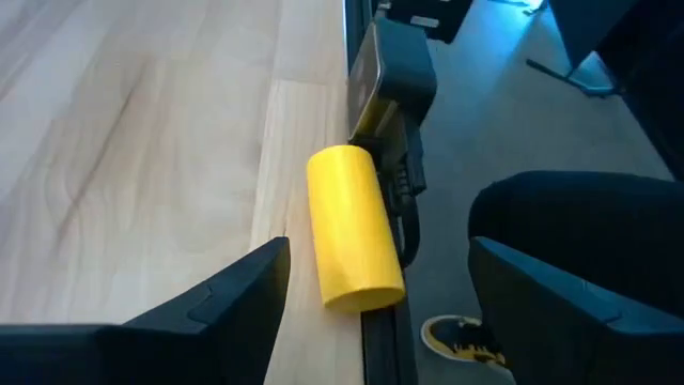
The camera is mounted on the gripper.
Along the tool axis, the yellow cylinder block near x=353, y=229 sits beyond the tool tip by 14 millimeters.
Getting the TCP in line with the yellow cylinder block near x=353, y=229 takes 7 millimeters to the left and 3 millimeters up.
